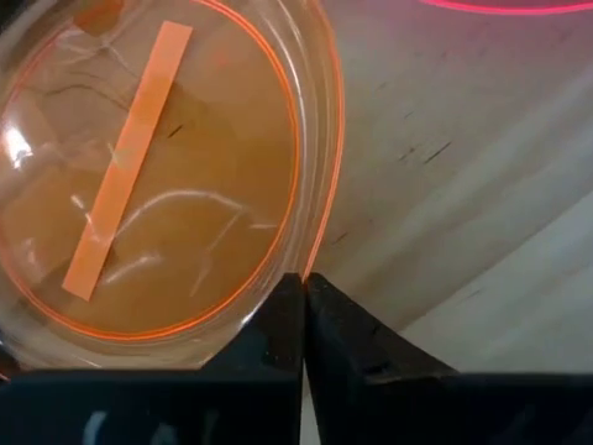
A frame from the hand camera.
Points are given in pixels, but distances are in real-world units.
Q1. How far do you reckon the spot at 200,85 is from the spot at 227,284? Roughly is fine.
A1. 65 millimeters

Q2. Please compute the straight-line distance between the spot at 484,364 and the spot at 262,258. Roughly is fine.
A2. 67 millimeters

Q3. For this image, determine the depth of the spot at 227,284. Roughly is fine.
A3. 122 millimeters

